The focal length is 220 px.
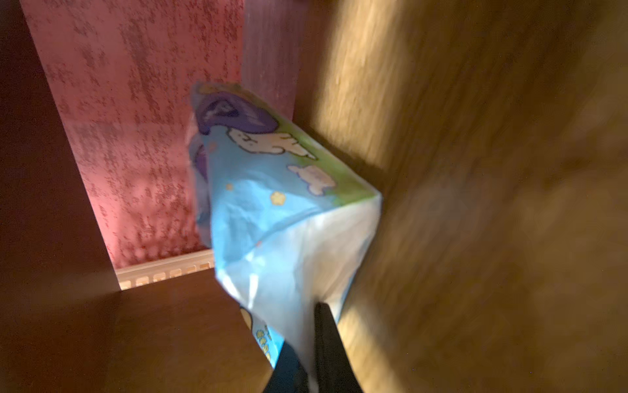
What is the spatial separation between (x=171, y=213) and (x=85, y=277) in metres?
0.277

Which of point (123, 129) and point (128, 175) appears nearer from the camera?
point (123, 129)

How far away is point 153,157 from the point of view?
37.2 cm

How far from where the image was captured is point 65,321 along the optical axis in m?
0.161

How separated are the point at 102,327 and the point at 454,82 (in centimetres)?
32.3

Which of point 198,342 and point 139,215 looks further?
point 139,215

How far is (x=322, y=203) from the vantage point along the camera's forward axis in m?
0.074

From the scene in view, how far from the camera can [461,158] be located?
6.2cm

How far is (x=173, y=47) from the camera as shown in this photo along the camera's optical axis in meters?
0.299

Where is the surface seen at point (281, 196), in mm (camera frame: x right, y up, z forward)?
(-9, -1, 74)

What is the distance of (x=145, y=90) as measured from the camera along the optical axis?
1.029 ft

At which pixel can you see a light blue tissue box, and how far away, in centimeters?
(282, 204), 7.2 centimeters

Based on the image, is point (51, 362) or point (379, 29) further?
point (51, 362)

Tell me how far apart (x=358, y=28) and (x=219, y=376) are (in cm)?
28.8

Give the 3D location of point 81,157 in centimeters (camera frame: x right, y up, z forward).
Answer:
(-33.9, 4.9, 32.5)

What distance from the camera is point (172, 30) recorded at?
0.288 m

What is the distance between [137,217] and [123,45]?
0.283 m

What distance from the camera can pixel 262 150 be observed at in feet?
0.287
